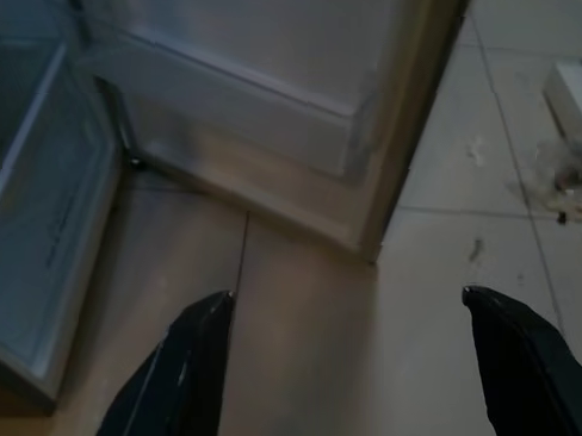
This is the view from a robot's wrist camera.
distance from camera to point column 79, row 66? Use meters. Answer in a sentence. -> The camera sees point column 79, row 66 at a depth of 0.734 m.
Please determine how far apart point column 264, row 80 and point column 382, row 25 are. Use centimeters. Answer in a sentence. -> Measured in 3D, the distance from point column 264, row 80 to point column 382, row 25 is 20.2 cm.
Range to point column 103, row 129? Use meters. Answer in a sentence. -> From where the picture was taken, point column 103, row 129 is about 0.912 m away.
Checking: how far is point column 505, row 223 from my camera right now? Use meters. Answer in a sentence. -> Measured from the camera, point column 505, row 223 is 0.991 m away.
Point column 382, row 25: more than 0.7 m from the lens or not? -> No.
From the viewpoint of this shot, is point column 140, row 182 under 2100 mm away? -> Yes.
